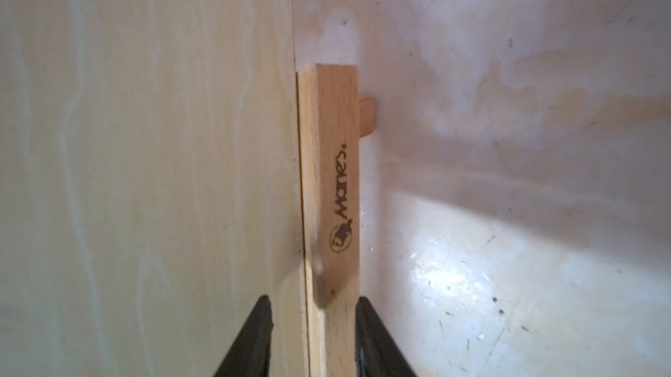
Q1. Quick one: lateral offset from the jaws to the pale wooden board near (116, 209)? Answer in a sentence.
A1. Compared with the fingertips, the pale wooden board near (116, 209) sits off to the side by 55 mm left.

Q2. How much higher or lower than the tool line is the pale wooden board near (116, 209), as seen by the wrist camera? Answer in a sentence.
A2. In the wrist camera image, the vertical offset of the pale wooden board near (116, 209) from the gripper's pointing line is 44 mm up.

